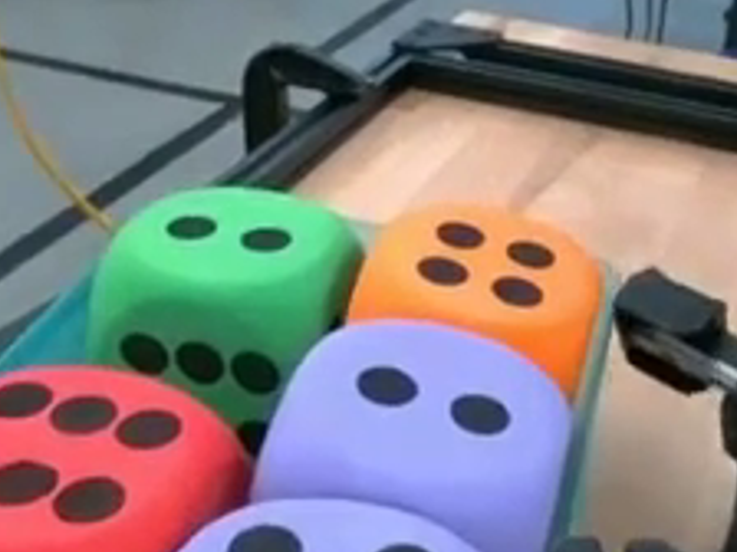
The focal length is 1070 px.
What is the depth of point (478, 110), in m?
0.68
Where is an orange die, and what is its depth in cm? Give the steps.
Location: (475, 267)
Edges: (372, 245), (593, 322)
Size in the image = √((593 − 372)² + (322 − 245)²) = 234 px
Physical size ≈ 7.4 cm
Depth = focal length × physical size ÷ size in the image = 1070 × 7.4 ÷ 234 = 33.8 cm
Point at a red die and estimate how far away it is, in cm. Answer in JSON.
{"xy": [34, 504], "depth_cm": 23.9}
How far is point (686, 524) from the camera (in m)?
0.39
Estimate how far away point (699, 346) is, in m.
0.35
